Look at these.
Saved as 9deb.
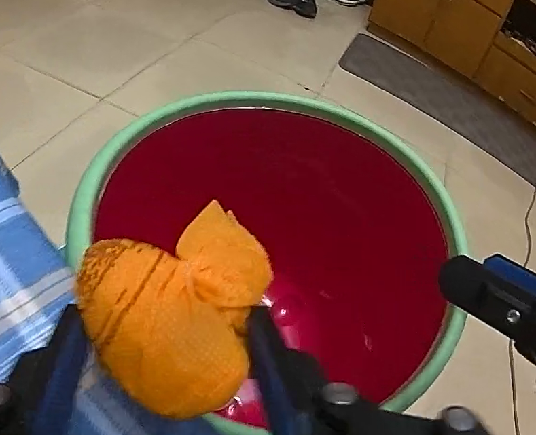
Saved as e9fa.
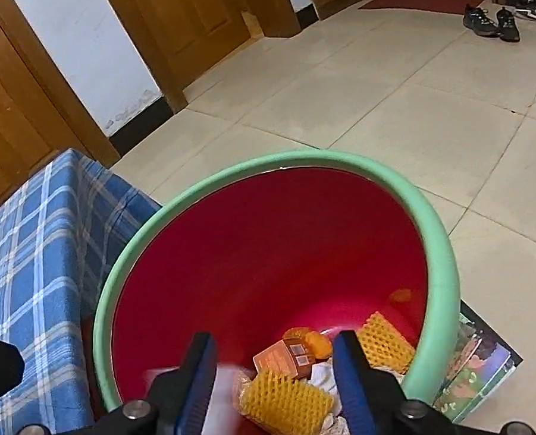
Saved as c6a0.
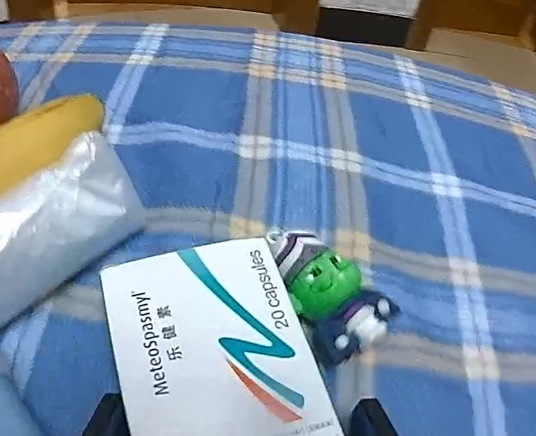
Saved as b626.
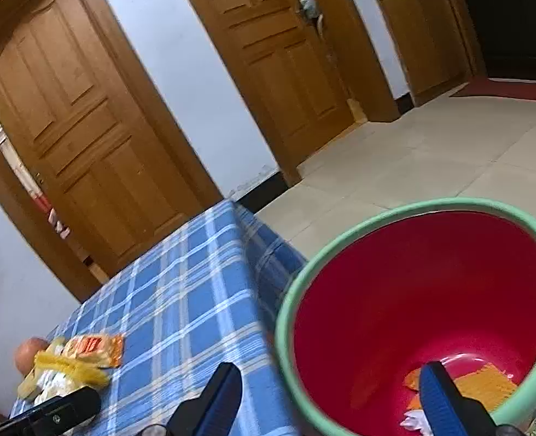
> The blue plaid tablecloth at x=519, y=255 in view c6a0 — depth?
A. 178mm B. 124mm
A
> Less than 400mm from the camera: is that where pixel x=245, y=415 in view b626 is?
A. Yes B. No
A
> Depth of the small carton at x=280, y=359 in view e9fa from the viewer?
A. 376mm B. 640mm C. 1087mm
A
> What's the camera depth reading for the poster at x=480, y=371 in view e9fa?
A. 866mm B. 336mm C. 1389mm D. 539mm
B
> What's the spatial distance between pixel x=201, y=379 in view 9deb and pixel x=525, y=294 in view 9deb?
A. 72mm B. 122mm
B
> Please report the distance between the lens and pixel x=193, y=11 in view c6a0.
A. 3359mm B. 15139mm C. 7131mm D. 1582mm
D
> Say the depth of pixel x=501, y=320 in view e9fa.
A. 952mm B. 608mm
B
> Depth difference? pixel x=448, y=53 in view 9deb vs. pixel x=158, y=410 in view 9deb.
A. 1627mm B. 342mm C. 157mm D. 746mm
A
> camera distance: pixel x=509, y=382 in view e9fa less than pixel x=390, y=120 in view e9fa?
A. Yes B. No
A
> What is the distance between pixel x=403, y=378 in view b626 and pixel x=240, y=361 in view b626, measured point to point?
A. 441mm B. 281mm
B
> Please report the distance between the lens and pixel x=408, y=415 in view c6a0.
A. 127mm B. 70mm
A
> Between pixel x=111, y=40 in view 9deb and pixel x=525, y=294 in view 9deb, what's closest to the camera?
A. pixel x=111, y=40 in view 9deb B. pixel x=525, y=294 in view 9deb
B
